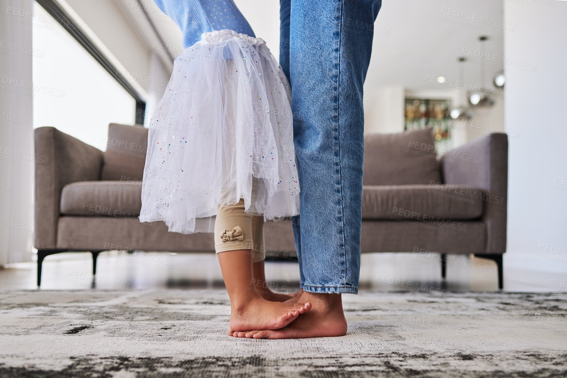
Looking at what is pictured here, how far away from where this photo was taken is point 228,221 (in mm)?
731

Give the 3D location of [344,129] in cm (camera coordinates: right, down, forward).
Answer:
(12, -12, 76)

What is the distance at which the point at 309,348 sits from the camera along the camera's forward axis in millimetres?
627

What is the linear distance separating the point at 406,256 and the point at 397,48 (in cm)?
302

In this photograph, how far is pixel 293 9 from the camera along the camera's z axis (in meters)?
0.79

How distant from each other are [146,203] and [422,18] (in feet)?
16.2

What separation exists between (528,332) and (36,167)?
1.78m

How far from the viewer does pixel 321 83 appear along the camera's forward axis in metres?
0.76

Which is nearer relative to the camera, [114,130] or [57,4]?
[114,130]

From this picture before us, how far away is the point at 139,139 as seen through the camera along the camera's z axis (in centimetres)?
232

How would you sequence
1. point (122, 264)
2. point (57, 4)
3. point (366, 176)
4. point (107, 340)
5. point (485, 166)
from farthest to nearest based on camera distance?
point (57, 4), point (122, 264), point (366, 176), point (485, 166), point (107, 340)

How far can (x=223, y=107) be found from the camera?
76cm

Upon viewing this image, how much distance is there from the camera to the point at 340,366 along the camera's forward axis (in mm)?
525

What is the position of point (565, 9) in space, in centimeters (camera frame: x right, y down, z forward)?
(197, -125, 267)

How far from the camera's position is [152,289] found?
1.48m

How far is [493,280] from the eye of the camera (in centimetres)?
202

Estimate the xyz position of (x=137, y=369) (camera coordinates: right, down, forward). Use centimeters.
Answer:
(-19, 23, 50)

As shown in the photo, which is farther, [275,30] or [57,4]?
[275,30]

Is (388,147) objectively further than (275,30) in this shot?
No

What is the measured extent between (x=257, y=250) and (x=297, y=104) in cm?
35

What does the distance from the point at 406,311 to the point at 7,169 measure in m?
2.65

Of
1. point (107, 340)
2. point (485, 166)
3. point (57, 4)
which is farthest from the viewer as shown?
point (57, 4)

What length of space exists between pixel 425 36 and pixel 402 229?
4.45 metres
